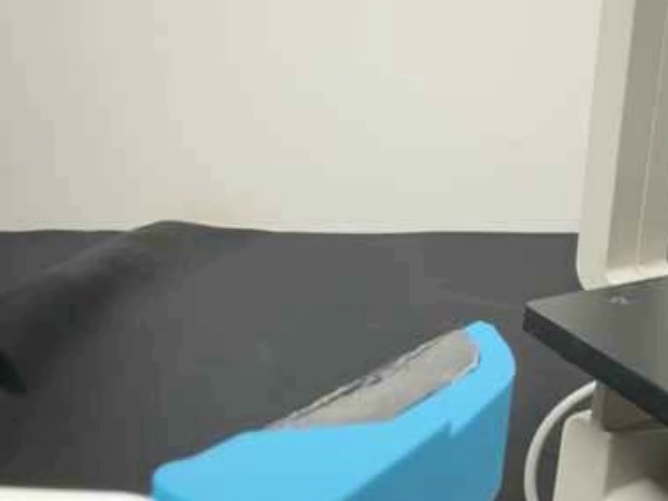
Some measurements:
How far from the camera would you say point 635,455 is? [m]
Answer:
It's about 0.340m away.
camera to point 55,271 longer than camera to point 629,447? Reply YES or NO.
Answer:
YES
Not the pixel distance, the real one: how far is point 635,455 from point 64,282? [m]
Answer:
Around 0.633m, point to point.
